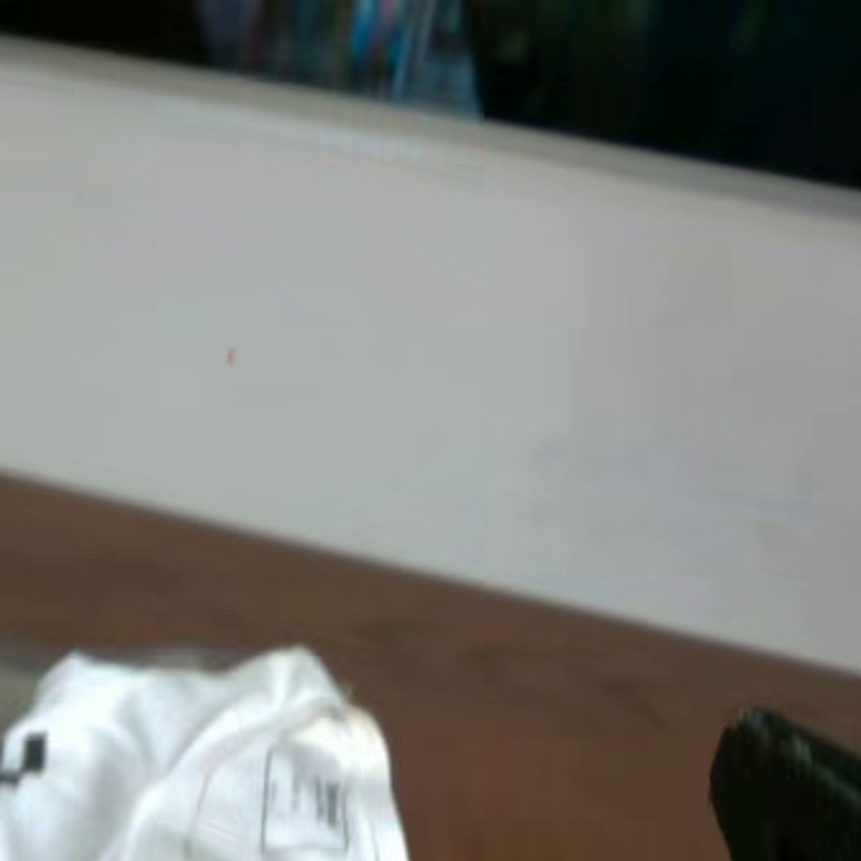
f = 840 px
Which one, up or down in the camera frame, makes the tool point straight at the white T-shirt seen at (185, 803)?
down
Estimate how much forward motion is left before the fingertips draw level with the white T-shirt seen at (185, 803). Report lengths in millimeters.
214
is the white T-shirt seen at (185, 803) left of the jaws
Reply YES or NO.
YES
